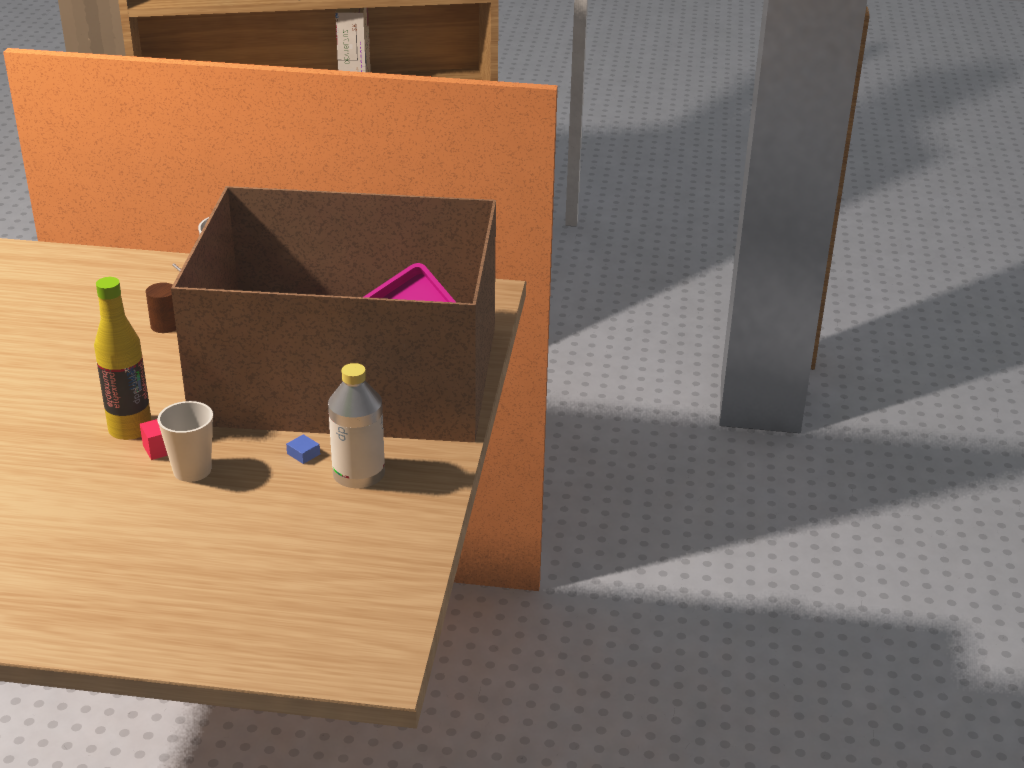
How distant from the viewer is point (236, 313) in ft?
6.415

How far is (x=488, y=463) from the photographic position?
2998 millimetres

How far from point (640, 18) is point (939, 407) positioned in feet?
9.232

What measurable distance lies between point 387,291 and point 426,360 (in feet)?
0.768

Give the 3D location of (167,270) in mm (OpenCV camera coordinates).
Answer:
(-561, -185, 2421)

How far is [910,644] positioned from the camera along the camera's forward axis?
10.019 feet

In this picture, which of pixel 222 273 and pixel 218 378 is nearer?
pixel 218 378

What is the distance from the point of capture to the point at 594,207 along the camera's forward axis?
4.654 m

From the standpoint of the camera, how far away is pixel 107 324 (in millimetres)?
1947

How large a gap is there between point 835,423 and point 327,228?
187.1 centimetres

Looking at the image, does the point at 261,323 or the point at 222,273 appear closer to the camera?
the point at 261,323

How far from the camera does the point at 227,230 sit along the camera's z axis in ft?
7.213

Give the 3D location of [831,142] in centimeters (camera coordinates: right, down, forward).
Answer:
(69.4, -52.5, 322.9)

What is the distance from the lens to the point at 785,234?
336.6 cm

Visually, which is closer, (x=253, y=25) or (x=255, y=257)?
(x=255, y=257)

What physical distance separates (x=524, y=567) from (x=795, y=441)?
0.868 metres

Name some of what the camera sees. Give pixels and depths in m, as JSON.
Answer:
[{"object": "cylinder", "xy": [160, 307], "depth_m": 2.237}]

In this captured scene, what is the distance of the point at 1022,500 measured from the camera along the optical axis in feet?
11.342
